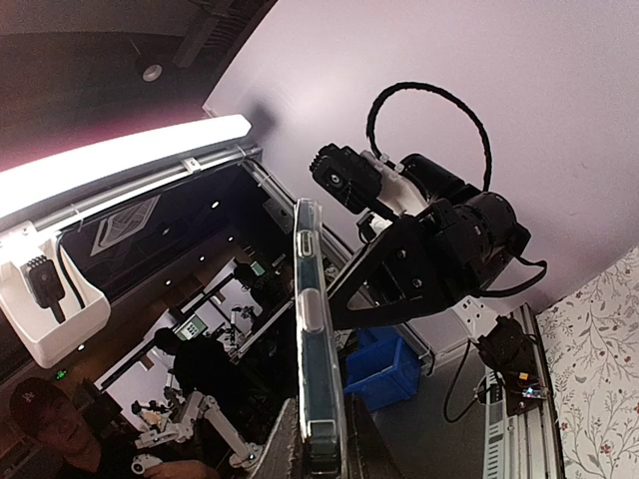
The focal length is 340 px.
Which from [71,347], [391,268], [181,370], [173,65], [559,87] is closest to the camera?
[391,268]

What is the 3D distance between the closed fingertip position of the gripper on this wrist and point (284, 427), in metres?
0.02

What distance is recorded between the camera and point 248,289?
376.9cm

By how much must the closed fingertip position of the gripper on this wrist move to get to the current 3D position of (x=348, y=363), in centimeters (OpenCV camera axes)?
(8.0, 31.7, 86.1)

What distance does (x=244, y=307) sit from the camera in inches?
149.80

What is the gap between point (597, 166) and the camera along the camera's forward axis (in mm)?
546

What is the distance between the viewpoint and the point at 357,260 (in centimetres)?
21.6

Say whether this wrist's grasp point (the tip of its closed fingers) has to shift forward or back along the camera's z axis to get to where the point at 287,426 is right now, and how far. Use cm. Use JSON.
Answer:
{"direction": "back", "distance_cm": 1.8}

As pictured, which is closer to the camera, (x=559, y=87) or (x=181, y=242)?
(x=559, y=87)

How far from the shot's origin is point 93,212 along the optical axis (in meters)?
0.41

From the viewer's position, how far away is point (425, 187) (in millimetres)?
288

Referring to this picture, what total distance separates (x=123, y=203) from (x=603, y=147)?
0.91 metres

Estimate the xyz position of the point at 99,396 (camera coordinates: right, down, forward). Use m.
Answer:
(-1.988, 1.423, 2.378)

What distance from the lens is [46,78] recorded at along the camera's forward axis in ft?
4.71

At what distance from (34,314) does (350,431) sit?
0.36 metres

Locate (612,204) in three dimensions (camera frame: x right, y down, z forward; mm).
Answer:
(643, -75, 558)

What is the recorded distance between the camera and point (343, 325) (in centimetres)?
20.1

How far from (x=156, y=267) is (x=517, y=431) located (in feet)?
16.60

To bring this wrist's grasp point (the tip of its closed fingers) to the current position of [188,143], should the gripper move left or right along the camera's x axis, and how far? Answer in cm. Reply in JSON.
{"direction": "left", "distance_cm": 24.2}

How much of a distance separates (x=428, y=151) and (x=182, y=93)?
2.70 m

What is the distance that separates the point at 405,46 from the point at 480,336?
56.7cm

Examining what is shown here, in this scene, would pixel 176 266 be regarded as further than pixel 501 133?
Yes

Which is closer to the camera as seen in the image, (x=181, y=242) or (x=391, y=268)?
(x=391, y=268)

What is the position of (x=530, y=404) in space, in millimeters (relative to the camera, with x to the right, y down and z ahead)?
(360, 286, 461)

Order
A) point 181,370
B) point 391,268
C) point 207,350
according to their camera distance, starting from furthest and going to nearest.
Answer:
point 207,350, point 181,370, point 391,268

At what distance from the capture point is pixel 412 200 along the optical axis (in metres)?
0.28

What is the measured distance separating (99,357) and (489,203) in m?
4.85
